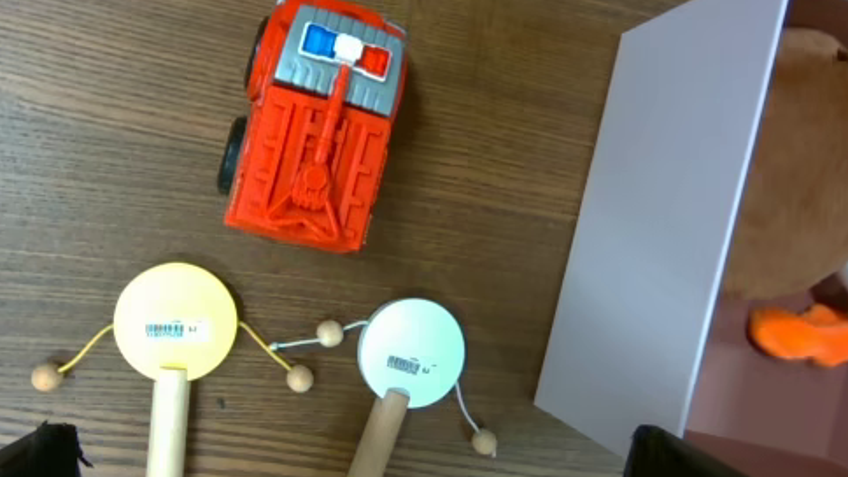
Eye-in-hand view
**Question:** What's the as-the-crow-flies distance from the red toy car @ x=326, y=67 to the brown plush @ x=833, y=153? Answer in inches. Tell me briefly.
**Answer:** That's roughly 7.6 in.

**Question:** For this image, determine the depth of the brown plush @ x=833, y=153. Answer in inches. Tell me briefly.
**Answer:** Maybe 8.4 in.

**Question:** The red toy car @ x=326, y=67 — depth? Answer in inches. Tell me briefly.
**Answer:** The camera is 7.3 in from the red toy car @ x=326, y=67.

